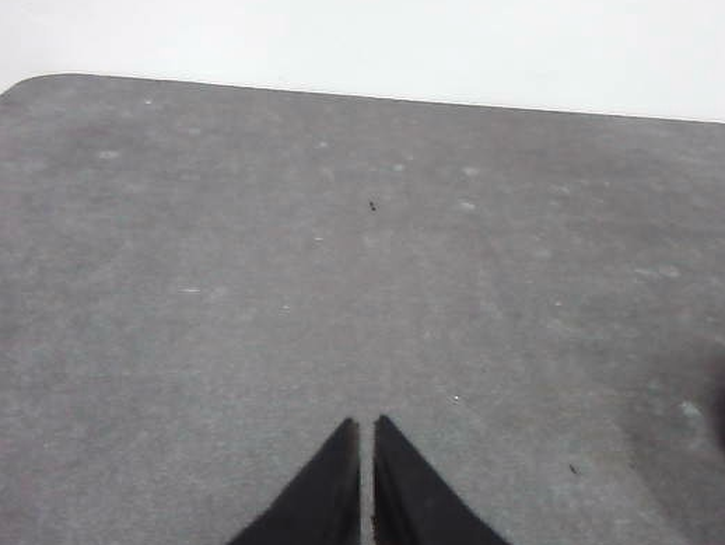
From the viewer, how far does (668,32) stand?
0.672 metres

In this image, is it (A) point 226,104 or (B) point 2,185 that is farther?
(A) point 226,104

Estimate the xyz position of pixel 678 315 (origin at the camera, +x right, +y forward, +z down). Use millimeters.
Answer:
(193, 388, 27)

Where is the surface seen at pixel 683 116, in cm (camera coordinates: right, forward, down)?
(36.4, 72.4, -17.6)

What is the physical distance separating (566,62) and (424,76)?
151 mm

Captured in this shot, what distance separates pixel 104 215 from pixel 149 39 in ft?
1.008

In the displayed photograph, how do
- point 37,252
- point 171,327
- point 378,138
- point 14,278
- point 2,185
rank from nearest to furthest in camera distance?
1. point 171,327
2. point 14,278
3. point 37,252
4. point 2,185
5. point 378,138

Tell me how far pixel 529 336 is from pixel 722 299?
15.0 cm

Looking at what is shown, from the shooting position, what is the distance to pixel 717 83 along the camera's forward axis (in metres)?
0.704

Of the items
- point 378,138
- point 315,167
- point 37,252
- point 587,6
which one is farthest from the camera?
point 587,6

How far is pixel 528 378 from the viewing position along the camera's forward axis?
32.4 cm

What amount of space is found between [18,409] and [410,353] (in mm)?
183

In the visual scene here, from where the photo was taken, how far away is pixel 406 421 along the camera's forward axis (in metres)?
0.290

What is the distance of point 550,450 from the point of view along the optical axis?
0.927 ft

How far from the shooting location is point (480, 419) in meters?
0.295

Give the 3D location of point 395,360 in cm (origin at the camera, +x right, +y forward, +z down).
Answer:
(1.7, 32.6, 4.6)

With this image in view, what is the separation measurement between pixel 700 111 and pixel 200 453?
0.689m

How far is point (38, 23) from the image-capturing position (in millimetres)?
646

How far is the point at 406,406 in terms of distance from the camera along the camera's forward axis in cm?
29.8

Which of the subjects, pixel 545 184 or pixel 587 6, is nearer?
pixel 545 184

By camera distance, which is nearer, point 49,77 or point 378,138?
point 378,138

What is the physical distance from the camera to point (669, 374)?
0.338 m

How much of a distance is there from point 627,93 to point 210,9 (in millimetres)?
453
